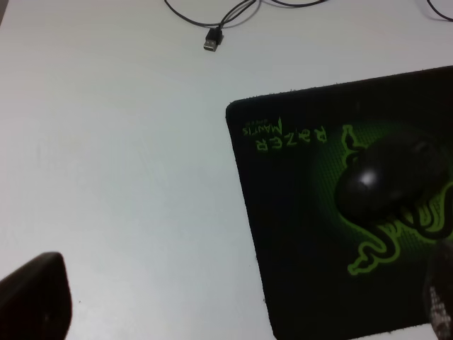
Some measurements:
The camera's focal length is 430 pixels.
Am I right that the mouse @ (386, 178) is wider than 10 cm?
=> Nope.
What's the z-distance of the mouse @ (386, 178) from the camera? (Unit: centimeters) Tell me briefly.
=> The distance between the lens and the mouse @ (386, 178) is 36 cm.
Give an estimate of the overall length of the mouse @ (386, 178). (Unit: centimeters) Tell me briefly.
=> Based on the photo, the length of the mouse @ (386, 178) is estimated at 11 cm.
